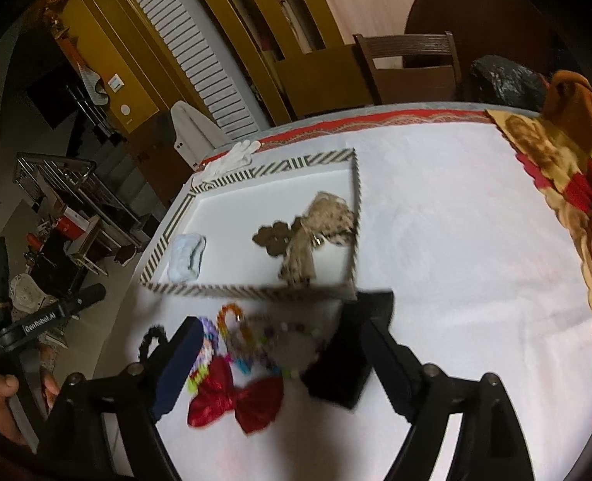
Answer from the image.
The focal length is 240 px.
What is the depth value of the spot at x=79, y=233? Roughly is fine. 73 in
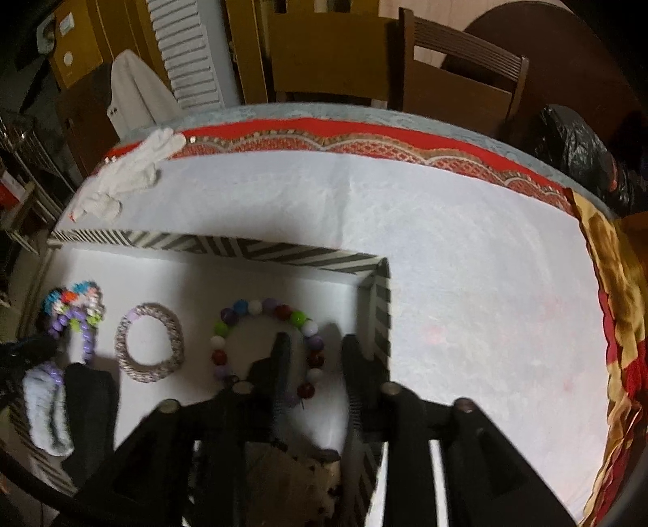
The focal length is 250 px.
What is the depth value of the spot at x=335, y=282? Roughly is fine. 6 in
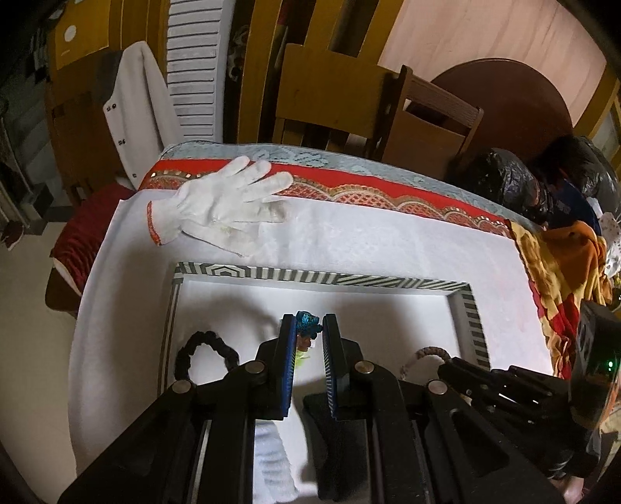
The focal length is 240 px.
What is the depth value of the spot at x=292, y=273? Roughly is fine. 8 in
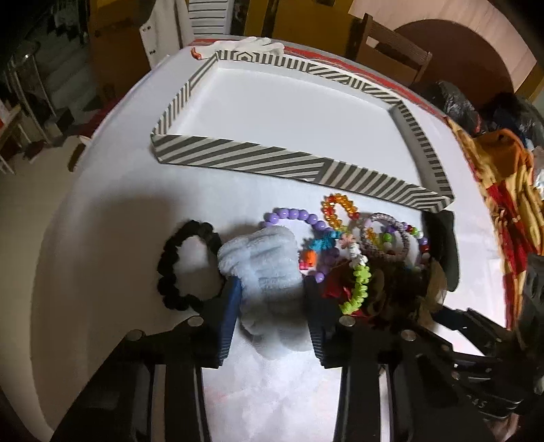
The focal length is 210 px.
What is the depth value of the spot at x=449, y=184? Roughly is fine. 8 in
